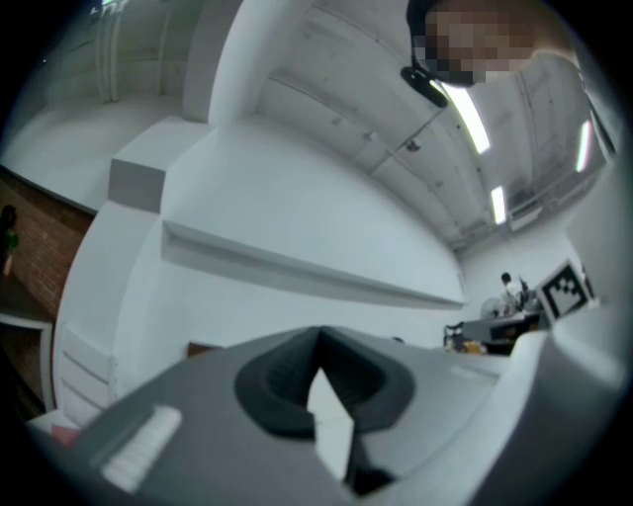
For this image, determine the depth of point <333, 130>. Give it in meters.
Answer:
1.43
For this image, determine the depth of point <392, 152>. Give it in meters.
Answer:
1.52
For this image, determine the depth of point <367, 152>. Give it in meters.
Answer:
1.61
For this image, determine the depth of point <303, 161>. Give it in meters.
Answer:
1.21
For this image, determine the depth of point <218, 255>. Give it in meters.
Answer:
0.73
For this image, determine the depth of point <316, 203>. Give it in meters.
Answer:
1.06
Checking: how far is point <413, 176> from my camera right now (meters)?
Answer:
1.81
